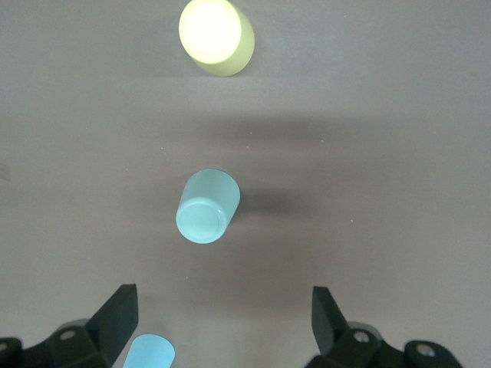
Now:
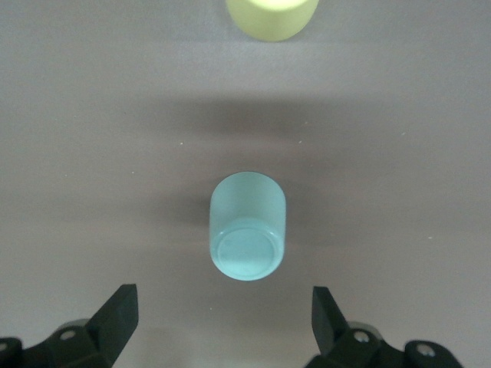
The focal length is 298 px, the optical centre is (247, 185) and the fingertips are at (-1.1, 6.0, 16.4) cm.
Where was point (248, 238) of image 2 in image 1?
[201, 211]
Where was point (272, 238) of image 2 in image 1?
[219, 213]
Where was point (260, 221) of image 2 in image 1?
[210, 200]
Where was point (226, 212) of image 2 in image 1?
[189, 194]
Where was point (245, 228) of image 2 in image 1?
[198, 205]
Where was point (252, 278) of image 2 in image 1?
[205, 241]
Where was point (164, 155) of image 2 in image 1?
[149, 156]
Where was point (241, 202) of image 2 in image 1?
[200, 188]
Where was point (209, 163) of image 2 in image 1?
[182, 162]
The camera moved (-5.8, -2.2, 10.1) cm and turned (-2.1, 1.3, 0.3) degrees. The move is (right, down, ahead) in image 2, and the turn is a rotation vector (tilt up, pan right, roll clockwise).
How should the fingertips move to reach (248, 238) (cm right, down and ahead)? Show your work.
Same point in image 1: (201, 211)
Lens distortion: small
Without the rotation = (201, 211) rotated by (2.1, -1.3, -0.3) degrees = (194, 200)
Parallax in x = 194 - 248 = -54 px
Pixels from centre = 194 - 247 = -53 px
Depth = (focal length * move right - pixels from centre * move ahead) / parallax = (298 * (-5.8) - (-53) * 10.1) / (-54) = (-1728.4 - (-535.3)) / (-54) = -1193.1 / (-54) = 22.1 cm
Right of the camera = (x - centre x) * depth / focal length = (248 - 247) * 22.1 / 298 = 0.1 cm
Down from the camera = (y - centre y) * depth / focal length = (238 - 185) * 22.1 / 298 = 3.9 cm
From the fingertips = (right, down, depth) - fingertips = (0.1, 3.9, 22.1) - (-1.1, 6.0, 16.4) = (1.2, -2.1, 5.7) cm
Would closing now pinch that exact spot? no
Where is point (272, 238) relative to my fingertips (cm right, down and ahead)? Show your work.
Same point in image 1: (219, 213)
Lens distortion: small
Without the rotation = (219, 213) rotated by (2.1, -1.3, -0.3) degrees = (212, 202)
Parallax in x = 212 - 272 = -60 px
Pixels from centre = 212 - 247 = -35 px
Depth = (focal length * move right - pixels from centre * move ahead) / parallax = (298 * (-5.8) - (-35) * 10.1) / (-60) = (-1728.4 - (-353.5)) / (-60) = -1374.9 / (-60) = 22.9 cm
Right of the camera = (x - centre x) * depth / focal length = (272 - 247) * 22.9 / 298 = 1.9 cm
Down from the camera = (y - centre y) * depth / focal length = (238 - 185) * 22.9 / 298 = 4.1 cm
From the fingertips = (right, down, depth) - fingertips = (1.9, 4.1, 22.9) - (-1.1, 6.0, 16.4) = (3.0, -1.9, 6.5) cm
Would closing now pinch that exact spot? no
